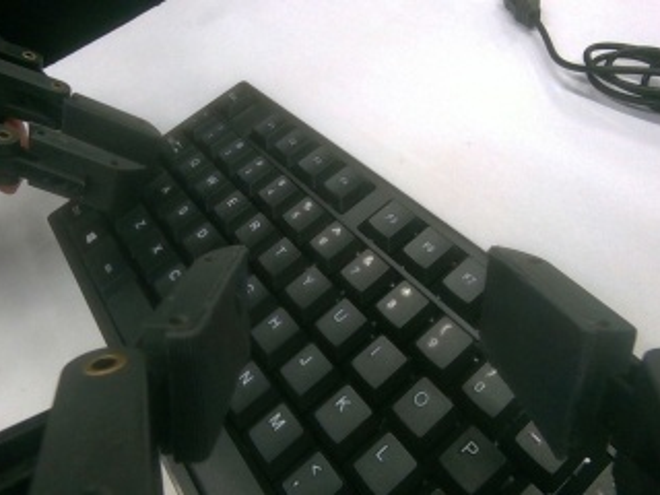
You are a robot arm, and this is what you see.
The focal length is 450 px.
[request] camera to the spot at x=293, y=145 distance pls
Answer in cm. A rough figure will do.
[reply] 21 centimeters.
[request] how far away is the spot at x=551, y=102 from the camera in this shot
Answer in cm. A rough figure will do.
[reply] 22 centimeters.
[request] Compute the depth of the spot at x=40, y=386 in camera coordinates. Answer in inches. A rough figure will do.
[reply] 7 inches.
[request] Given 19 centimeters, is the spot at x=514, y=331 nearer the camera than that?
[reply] Yes.
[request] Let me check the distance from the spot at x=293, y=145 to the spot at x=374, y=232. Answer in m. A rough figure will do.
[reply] 0.06 meters.
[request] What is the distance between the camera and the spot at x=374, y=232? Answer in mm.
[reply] 171 millimeters.
